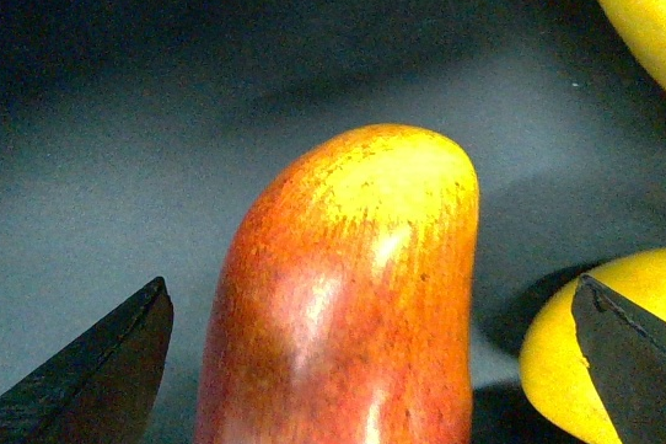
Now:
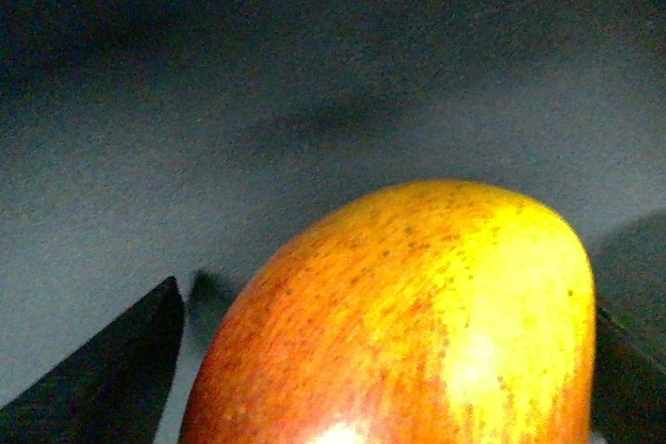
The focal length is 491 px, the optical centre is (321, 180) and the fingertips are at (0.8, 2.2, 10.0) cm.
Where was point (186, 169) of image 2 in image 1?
[211, 131]
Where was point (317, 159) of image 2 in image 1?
[310, 121]
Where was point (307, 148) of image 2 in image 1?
[303, 113]
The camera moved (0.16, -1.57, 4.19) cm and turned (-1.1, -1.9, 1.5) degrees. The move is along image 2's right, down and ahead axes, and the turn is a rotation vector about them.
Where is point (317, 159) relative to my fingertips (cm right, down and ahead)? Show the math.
Same point in image 1: (310, 121)
Lens distortion: small
Corrected for the turn = (310, 121) rotated by (1.1, 1.9, -1.5) degrees = (325, 112)
Parallax in y = 112 - 159 = -47 px
Pixels from centre = 112 - 180 = -68 px
Depth = (focal length × move down - pixels from centre × move ahead) / parallax = (491 × (-1.57) - (-68) × 4.19) / (-47) = (-770.87 - (-284.92)) / (-47) = -485.95 / (-47) = 10.3 cm
Right of the camera = (x - centre x) × depth / focal length = (317 - 321) × 10.3 / 491 = -0.1 cm
Down from the camera = (y - centre y) × depth / focal length = (159 - 180) × 10.3 / 491 = -0.4 cm
Offset = (right, down, depth) - fingertips = (-0.1, -0.4, 10.3) - (0.8, 2.2, 10.0) = (-0.9, -2.6, 0.3) cm
Between the fingers? no
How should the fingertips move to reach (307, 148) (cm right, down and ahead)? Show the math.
Same point in image 1: (303, 113)
Lens distortion: small
Corrected for the turn = (303, 113) rotated by (1.1, 1.9, -1.5) degrees = (317, 104)
Parallax in y = 104 - 148 = -44 px
Pixels from centre = 104 - 180 = -76 px
Depth = (focal length × move down - pixels from centre × move ahead) / parallax = (491 × (-1.57) - (-76) × 4.19) / (-44) = (-770.87 - (-318.44)) / (-44) = -452.43 / (-44) = 10.3 cm
Right of the camera = (x - centre x) × depth / focal length = (307 - 321) × 10.3 / 491 = -0.3 cm
Down from the camera = (y - centre y) × depth / focal length = (148 - 180) × 10.3 / 491 = -0.7 cm
Offset = (right, down, depth) - fingertips = (-0.3, -0.7, 10.3) - (0.8, 2.2, 10.0) = (-1.1, -2.9, 0.3) cm
Between the fingers? no
